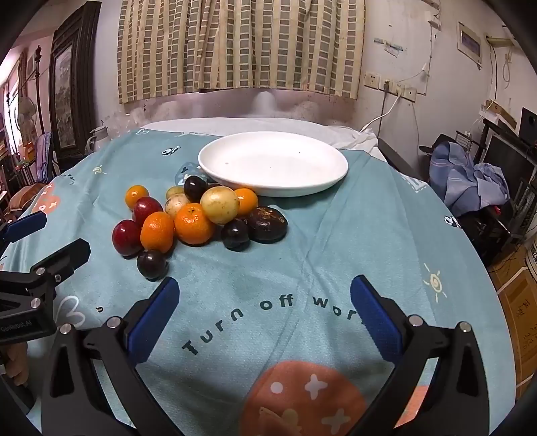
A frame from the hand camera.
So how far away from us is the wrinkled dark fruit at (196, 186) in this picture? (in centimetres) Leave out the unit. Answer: 23.2
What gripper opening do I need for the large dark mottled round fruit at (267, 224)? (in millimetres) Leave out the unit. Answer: 45
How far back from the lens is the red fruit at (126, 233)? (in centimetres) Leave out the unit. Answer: 18.3
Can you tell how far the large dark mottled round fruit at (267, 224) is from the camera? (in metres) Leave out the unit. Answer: 0.217
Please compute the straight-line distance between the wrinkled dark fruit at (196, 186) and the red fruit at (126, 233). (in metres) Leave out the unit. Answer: 0.099
